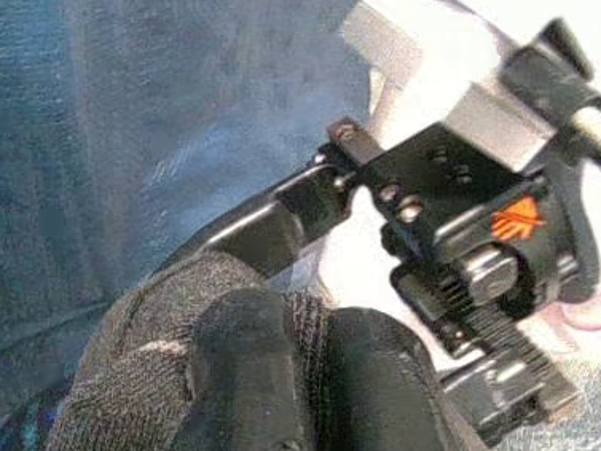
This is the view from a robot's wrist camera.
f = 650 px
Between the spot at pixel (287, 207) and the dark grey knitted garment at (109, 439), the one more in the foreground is the dark grey knitted garment at (109, 439).
